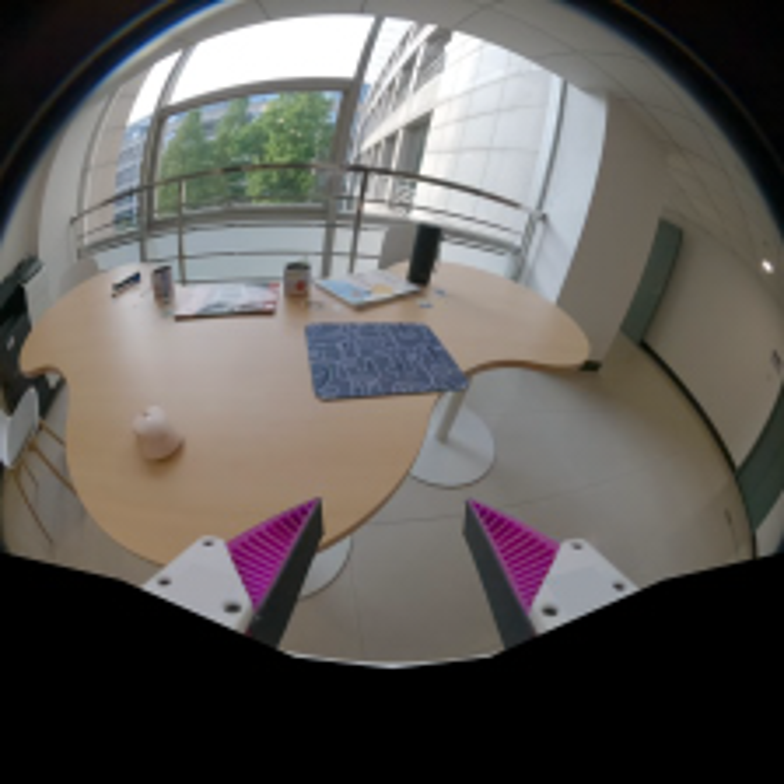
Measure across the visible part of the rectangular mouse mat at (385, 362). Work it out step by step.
Real size ≈ 30.0 cm
Opposite edges: (309, 362), (453, 362)
Size in pixels = 453 − 309 = 144 px
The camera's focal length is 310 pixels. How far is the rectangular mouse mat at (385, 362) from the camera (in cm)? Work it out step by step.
Distance = focal length × real size / size in pixels = 310 × 30.0 / 144 = 64.6 cm
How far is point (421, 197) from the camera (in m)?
1.83
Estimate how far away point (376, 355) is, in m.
0.62
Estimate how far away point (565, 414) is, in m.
1.86
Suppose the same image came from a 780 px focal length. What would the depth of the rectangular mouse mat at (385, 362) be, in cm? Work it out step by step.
Distance = focal length × real size / size in pixels = 780 × 30.0 / 144 = 162.5 cm
